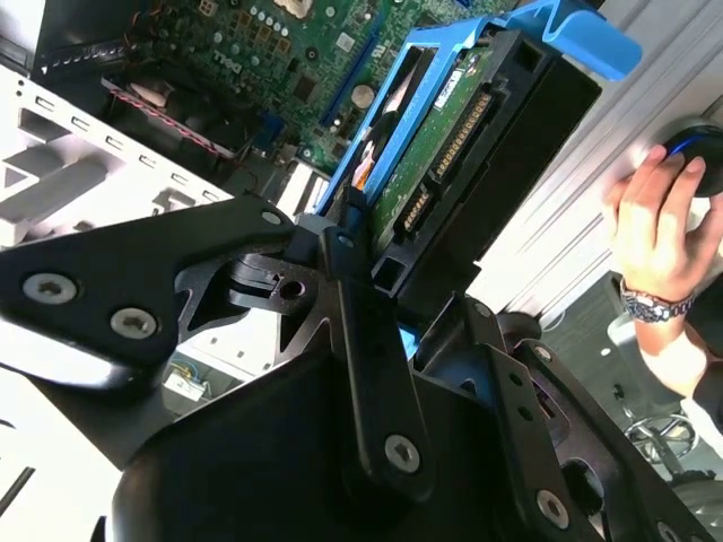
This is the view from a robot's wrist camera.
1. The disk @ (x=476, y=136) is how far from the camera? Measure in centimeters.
That's 11.5 cm.
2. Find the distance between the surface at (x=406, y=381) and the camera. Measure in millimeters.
Approximately 81 mm.
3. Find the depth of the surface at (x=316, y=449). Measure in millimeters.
About 68 mm.
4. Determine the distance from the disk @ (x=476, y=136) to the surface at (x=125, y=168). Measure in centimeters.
Best guess: 45.4 cm.
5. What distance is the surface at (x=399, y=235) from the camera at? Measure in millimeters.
The depth is 126 mm.
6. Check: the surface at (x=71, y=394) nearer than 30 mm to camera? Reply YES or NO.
NO
